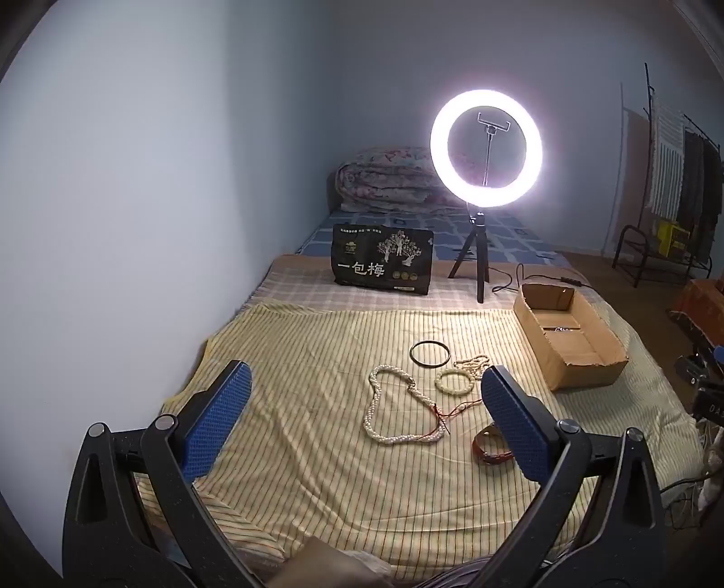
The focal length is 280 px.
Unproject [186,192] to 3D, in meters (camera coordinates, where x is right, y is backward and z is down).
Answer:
(-0.299, -0.385, -0.158)

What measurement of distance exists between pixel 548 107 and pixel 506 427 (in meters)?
2.160

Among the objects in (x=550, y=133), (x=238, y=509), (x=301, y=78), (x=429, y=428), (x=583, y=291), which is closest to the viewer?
(x=238, y=509)

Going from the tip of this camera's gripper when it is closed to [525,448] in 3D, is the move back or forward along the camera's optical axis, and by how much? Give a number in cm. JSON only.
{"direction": "back", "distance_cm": 6.5}

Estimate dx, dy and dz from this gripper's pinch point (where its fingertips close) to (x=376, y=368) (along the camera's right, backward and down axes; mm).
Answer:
(22, -300, 98)

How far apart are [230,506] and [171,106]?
0.568 meters

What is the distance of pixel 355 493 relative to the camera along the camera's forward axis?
0.255 meters

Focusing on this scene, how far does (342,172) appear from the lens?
4.121 ft

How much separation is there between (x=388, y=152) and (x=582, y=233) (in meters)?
1.720

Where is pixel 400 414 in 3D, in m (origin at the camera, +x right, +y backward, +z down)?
(0.053, -0.358, 0.180)

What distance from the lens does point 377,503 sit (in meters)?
0.244

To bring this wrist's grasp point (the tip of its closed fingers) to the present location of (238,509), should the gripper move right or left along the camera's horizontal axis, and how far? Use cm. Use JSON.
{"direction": "left", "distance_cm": 14.3}

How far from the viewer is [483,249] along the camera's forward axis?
0.603m

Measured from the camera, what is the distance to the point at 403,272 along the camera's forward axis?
0.630 metres

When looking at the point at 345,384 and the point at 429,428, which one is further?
the point at 345,384

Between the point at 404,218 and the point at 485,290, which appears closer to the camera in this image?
the point at 485,290

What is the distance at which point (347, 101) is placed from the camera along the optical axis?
1.421 metres

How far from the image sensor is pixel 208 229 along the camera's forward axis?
463 mm

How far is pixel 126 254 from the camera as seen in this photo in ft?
0.896

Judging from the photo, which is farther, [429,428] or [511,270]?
[511,270]

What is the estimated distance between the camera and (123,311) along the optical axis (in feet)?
0.888

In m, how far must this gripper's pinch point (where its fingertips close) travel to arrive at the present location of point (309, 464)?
0.252

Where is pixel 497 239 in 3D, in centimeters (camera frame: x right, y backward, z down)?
(54.6, -103.4, -18.5)

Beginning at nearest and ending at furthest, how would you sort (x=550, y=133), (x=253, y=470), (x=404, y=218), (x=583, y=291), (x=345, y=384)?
(x=253, y=470)
(x=345, y=384)
(x=583, y=291)
(x=404, y=218)
(x=550, y=133)

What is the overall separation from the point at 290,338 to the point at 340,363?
0.115 meters

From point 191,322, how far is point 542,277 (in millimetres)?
896

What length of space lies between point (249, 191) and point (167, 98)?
1.086 feet
